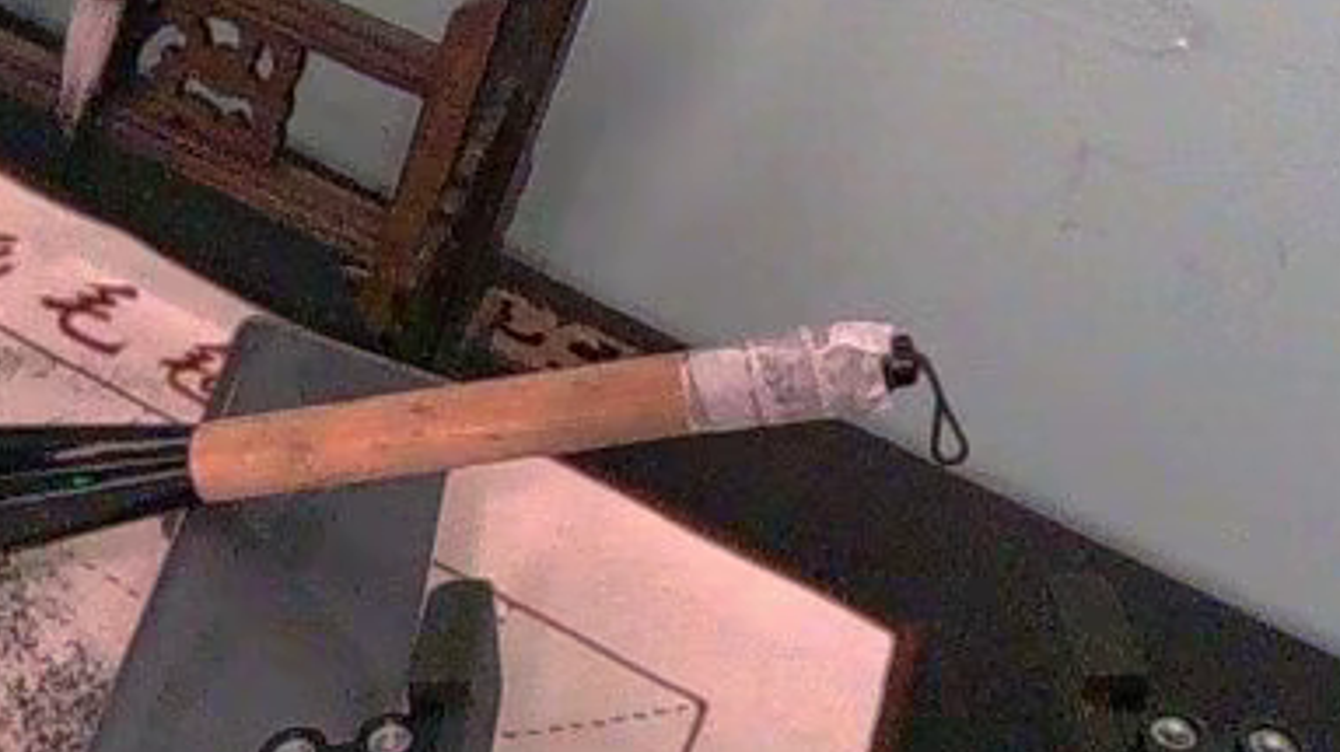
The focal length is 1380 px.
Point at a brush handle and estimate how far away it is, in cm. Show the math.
Location: (806, 376)
Opposite edges: (189, 470), (891, 362)
Span in pixels = √((891 - 189)² + (470 - 362)²) = 710 px
Actual span ≈ 11.2 cm
Depth = focal length × actual span / span in pixels = 1380 × 11.2 / 710 = 21.8 cm
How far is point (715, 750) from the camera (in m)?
0.306
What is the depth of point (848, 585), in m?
0.373
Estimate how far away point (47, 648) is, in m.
0.268
